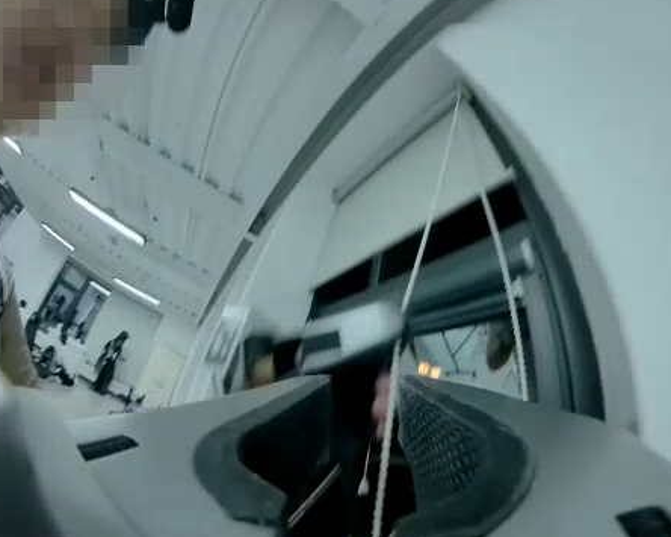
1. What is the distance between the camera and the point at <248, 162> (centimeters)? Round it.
154
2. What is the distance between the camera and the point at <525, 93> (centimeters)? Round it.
13
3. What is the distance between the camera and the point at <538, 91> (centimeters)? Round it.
12
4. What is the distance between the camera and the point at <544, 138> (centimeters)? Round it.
10
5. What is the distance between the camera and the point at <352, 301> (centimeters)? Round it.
68
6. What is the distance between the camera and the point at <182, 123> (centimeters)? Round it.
133
